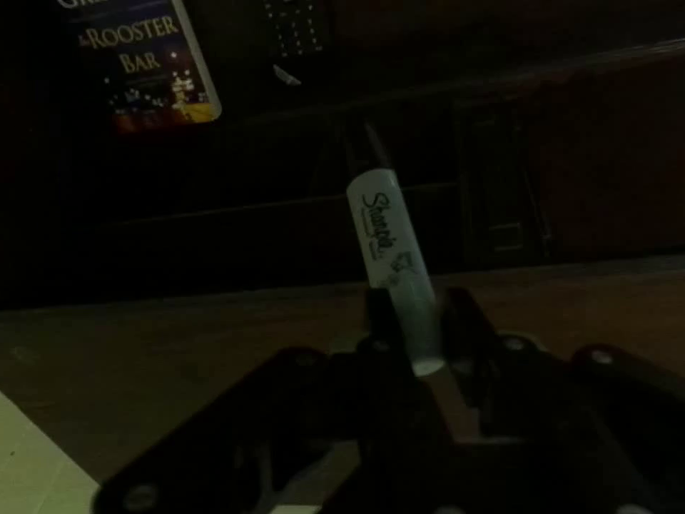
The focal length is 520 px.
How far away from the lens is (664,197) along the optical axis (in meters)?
0.311

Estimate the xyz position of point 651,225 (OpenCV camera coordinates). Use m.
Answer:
(0.170, -0.017, 0.295)

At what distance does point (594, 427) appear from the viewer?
92 millimetres

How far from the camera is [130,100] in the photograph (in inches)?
18.98

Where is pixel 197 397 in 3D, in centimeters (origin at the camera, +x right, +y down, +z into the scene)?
(-11.2, 10.8, 39.9)

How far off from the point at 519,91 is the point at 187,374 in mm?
366

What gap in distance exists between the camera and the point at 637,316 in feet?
0.940

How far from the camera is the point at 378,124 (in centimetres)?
49.7

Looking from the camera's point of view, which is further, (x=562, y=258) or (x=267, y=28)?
(x=267, y=28)

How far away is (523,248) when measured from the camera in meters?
0.304

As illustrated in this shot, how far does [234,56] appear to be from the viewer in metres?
0.483

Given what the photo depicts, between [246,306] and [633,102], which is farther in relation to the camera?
[633,102]

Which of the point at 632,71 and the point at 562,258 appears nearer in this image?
the point at 562,258

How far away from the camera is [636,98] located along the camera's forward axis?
1.340ft

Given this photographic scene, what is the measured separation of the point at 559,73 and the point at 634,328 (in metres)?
0.260

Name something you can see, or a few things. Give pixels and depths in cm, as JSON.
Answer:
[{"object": "marker", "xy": [382, 222], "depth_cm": 19.5}]

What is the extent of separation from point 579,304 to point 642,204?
7.7cm

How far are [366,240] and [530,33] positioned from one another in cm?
34.2
